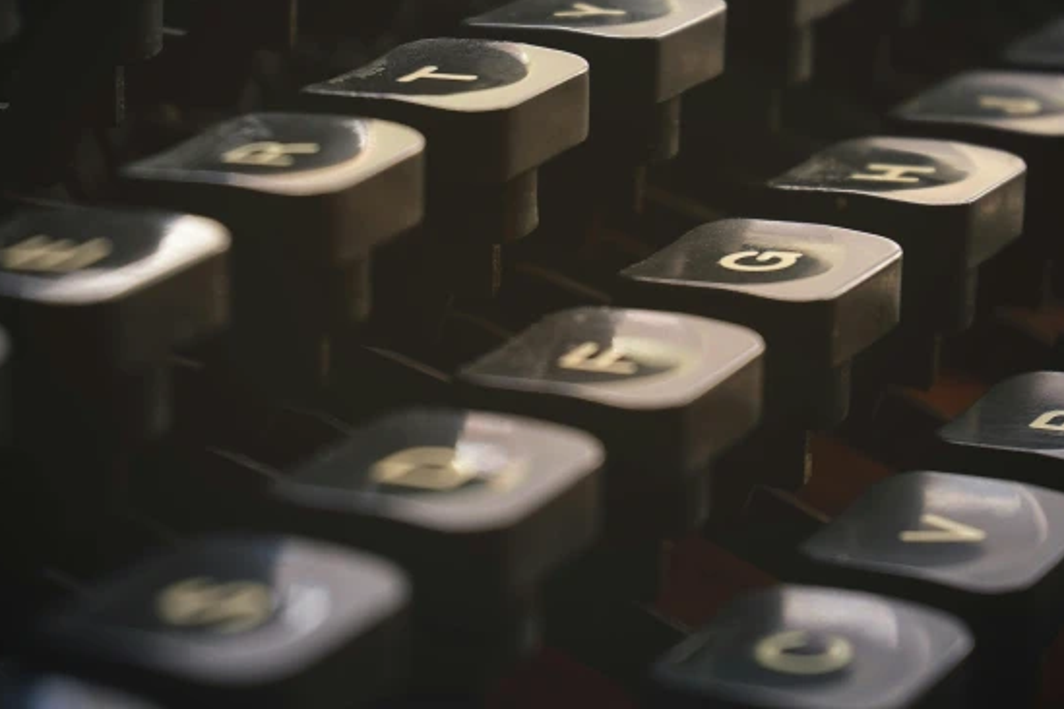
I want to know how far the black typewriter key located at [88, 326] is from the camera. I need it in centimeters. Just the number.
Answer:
14.3
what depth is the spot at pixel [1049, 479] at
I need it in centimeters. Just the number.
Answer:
17.0
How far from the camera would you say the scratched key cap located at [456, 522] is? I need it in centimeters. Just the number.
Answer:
14.2
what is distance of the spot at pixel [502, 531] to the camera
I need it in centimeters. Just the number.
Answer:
14.1
